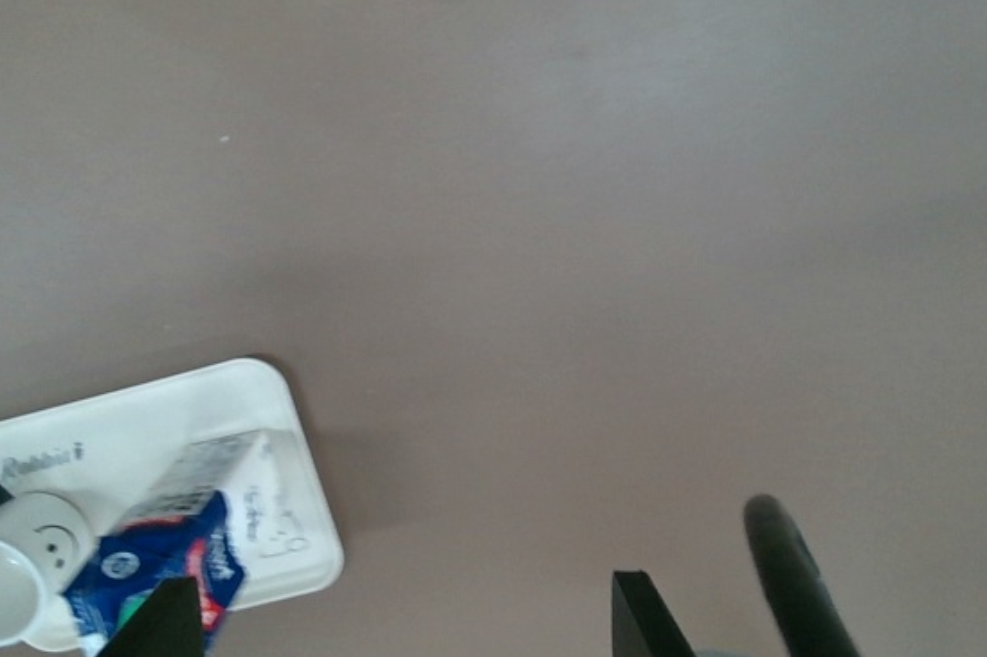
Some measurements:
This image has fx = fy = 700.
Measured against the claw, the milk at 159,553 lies left.
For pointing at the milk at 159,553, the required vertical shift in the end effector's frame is down.
